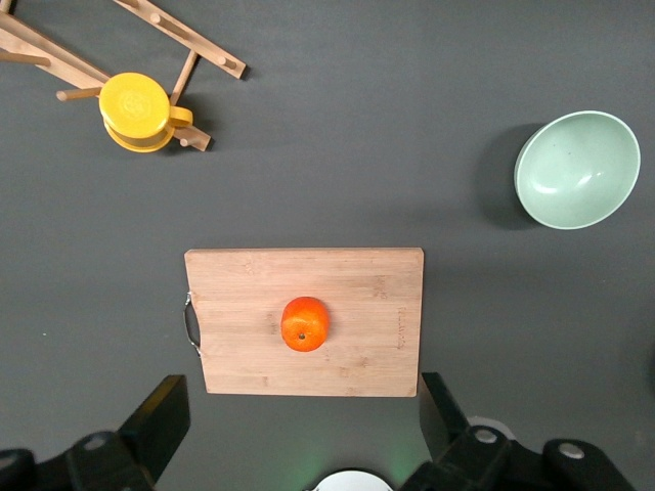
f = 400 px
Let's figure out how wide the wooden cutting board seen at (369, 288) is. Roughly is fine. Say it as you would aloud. three hundred twenty-four millimetres
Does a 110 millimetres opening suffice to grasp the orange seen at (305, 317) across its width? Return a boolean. true
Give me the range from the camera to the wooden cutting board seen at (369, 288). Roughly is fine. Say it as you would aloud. five hundred fifty-three millimetres
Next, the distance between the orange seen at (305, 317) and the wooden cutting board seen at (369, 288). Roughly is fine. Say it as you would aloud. one hundred millimetres
